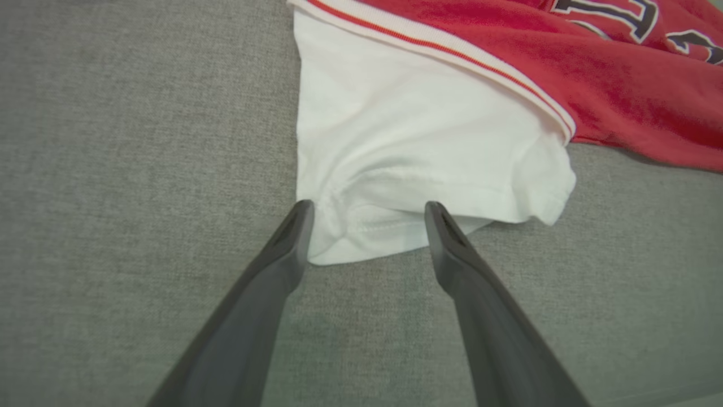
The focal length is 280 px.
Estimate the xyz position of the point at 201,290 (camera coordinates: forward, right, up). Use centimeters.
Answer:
(10.2, -6.0, -3.6)

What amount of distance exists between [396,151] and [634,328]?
0.551 ft

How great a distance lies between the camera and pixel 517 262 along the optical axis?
0.134 m

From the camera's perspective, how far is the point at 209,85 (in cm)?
12.0

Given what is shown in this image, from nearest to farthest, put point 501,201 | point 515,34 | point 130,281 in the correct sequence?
point 130,281
point 501,201
point 515,34

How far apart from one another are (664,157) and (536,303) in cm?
13.8

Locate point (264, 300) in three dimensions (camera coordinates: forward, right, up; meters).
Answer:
(0.069, -0.024, -0.027)

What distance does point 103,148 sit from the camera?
10.5cm

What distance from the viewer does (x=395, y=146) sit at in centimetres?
11.8

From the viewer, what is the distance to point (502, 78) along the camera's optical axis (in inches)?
5.40

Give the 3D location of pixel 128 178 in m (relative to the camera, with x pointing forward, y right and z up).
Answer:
(0.104, -0.090, 0.006)

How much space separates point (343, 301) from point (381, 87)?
9.8 cm

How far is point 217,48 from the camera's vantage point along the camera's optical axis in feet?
0.413

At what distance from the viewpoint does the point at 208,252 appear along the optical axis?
10.5 centimetres

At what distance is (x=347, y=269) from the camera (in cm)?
11.6

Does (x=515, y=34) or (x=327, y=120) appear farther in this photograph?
(x=515, y=34)

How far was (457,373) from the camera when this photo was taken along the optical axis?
11.9 centimetres

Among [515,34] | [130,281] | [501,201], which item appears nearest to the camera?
[130,281]

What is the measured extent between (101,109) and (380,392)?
0.162 meters

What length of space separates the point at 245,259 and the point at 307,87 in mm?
77

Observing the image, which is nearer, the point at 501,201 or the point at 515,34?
the point at 501,201

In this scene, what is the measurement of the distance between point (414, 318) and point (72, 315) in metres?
0.128
